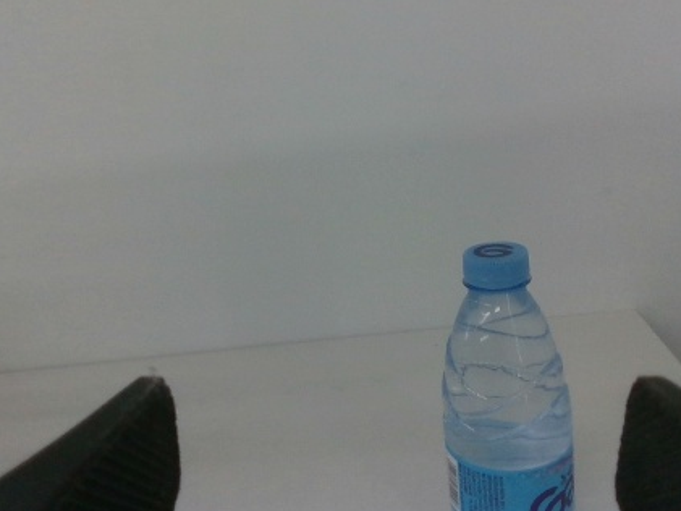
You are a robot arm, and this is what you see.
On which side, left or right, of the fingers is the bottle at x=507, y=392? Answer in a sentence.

Measured against the claw, the bottle at x=507, y=392 lies right.

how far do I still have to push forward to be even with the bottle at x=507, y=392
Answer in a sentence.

Along the gripper's pointing direction, the bottle at x=507, y=392 lies ahead of the fingertips by 8.1in.

